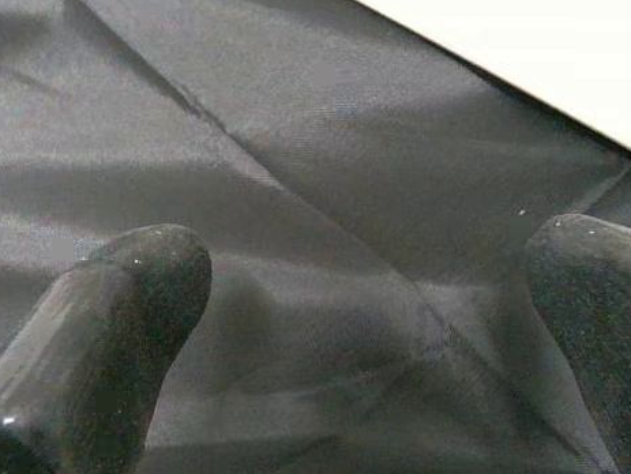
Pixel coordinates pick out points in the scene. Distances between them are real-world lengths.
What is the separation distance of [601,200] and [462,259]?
3.9 cm

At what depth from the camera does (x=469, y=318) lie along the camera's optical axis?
137 millimetres

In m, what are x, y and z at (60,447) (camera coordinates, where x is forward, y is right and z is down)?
(0.058, -0.026, 0.022)

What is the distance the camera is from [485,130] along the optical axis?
0.154 metres

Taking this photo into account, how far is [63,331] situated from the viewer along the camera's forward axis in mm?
64

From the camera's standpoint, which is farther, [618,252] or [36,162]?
[36,162]

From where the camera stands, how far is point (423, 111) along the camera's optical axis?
157mm

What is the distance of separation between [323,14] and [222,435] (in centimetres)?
13.1

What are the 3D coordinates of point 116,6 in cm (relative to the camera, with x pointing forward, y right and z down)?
(20.1, -7.3, -8.5)

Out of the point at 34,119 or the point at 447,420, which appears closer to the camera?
the point at 447,420

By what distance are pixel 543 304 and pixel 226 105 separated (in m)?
0.112

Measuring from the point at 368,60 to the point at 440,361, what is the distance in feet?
0.297

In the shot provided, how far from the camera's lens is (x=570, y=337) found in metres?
0.088

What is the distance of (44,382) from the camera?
59 mm

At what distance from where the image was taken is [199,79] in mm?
177

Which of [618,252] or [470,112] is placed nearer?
[618,252]

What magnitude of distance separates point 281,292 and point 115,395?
7.9 centimetres

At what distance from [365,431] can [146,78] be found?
130 millimetres

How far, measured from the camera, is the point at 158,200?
0.160m

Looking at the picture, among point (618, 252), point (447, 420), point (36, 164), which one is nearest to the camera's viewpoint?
point (618, 252)

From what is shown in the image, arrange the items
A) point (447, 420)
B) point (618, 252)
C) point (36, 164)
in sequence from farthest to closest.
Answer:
point (36, 164) > point (447, 420) > point (618, 252)

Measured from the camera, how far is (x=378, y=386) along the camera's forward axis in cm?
13.5

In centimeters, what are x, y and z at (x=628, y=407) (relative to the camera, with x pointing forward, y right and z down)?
(7.3, 4.1, 2.2)
